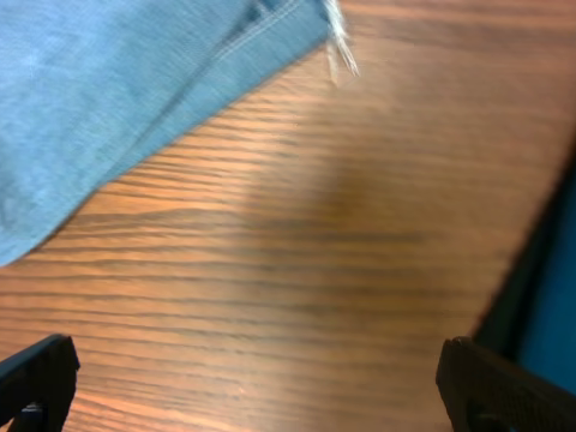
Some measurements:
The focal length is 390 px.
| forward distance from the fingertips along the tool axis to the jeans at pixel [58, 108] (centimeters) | 13.0 |
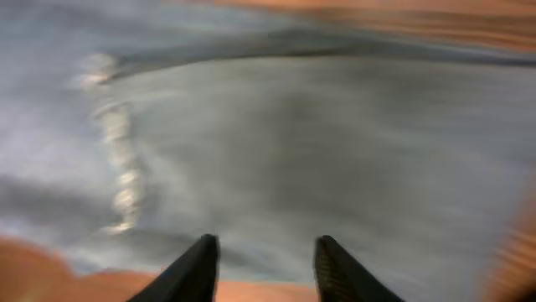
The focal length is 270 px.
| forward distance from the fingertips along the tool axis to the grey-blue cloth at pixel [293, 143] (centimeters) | 10.3 |
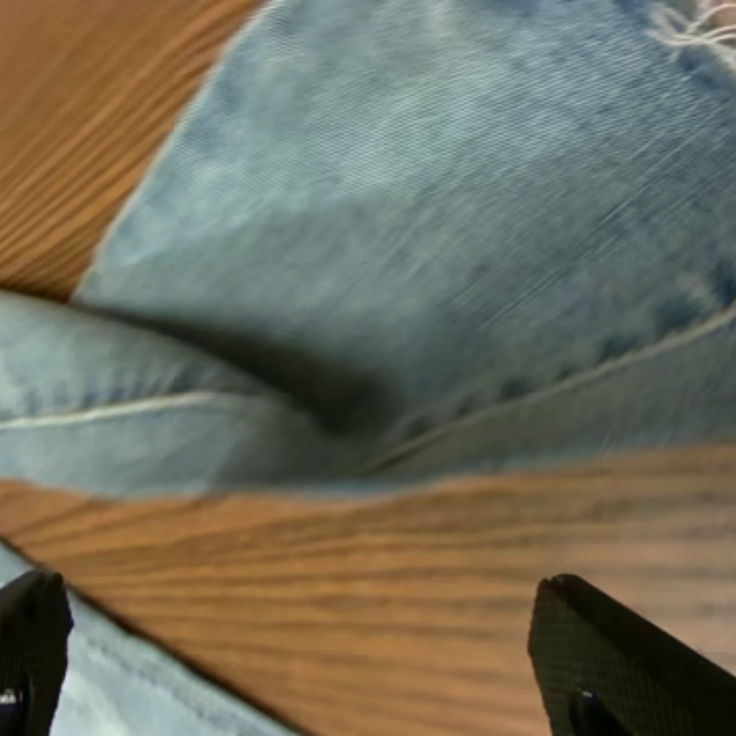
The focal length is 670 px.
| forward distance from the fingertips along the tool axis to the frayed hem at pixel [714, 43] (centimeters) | 3.7 |
